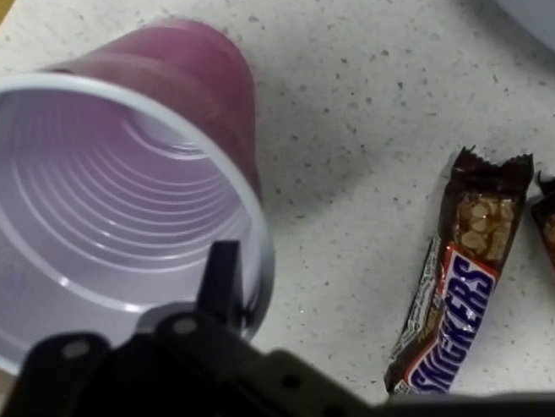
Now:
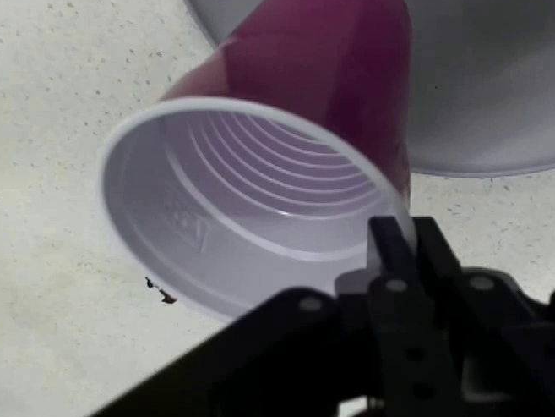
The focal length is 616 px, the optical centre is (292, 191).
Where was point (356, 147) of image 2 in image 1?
moved
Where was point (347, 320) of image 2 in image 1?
on the gripper
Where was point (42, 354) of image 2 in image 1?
out of view
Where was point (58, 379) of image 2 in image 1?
out of view
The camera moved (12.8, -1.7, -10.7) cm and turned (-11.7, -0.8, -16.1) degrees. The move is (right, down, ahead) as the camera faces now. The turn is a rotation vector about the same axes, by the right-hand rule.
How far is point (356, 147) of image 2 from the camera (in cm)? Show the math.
Same point in image 1: it moved, so can't triangulate
Depth by eye ~ 14.1 cm
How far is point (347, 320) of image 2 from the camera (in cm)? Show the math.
Same point in image 1: it moves with the camera, so can't triangulate
Depth by eye ~ 12.1 cm
